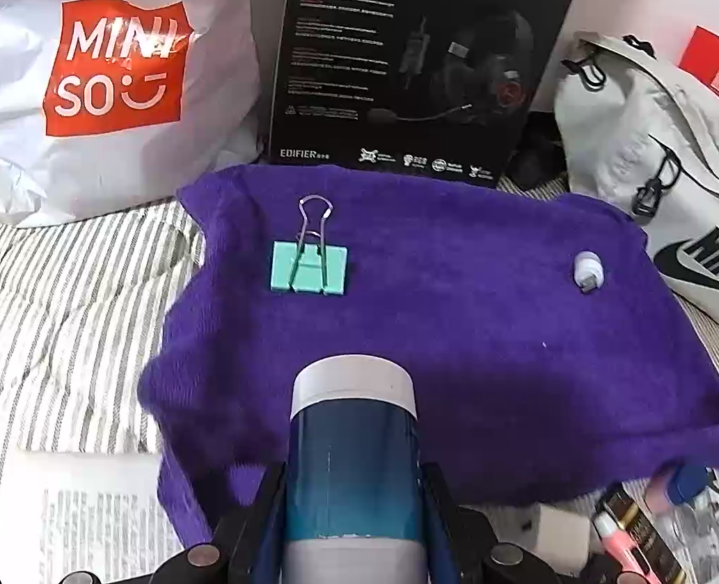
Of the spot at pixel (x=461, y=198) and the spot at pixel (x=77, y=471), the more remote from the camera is the spot at pixel (x=461, y=198).
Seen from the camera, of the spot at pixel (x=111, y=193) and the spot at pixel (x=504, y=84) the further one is the spot at pixel (x=504, y=84).
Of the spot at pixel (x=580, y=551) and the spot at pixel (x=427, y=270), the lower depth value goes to the spot at pixel (x=580, y=551).
